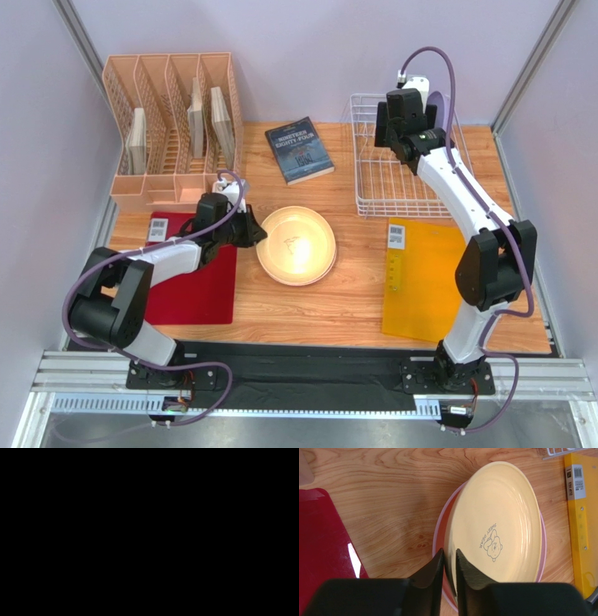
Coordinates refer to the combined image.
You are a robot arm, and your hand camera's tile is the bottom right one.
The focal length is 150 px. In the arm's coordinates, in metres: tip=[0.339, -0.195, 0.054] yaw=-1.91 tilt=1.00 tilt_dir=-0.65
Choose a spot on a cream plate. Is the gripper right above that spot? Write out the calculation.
Cream plate: pixel (495, 525)
Going straight down, the gripper lands at: (433, 550)
Gap right in the image ~ 0.075 m
Gap up in the image ~ 0.033 m
Image right, in the arm's axes = (cos(yaw), sin(yaw)) = (cos(-1.91), sin(-1.91)) = (-0.333, -0.943)
Image up, in the arm's axes = (-sin(yaw), cos(yaw)) = (0.943, -0.333)
Move = gap right * image right + gap up * image up = 0.075 * (-0.333, -0.943) + 0.033 * (0.943, -0.333) = (0.006, -0.082) m
Goal = tip + move = (0.339, -0.195) + (0.006, -0.082) = (0.345, -0.277) m
Length of the move = sqrt(0.006**2 + (-0.082)**2) = 0.082 m
Lined up (within 0.02 m)? 0.082 >= 0.02, so no
